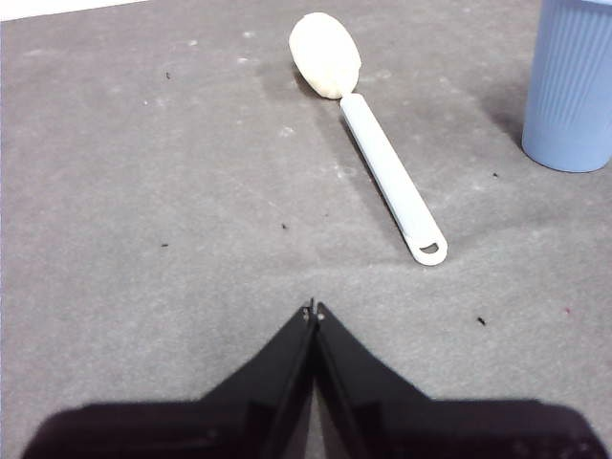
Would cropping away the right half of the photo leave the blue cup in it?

no

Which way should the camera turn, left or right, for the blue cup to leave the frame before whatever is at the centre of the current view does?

left

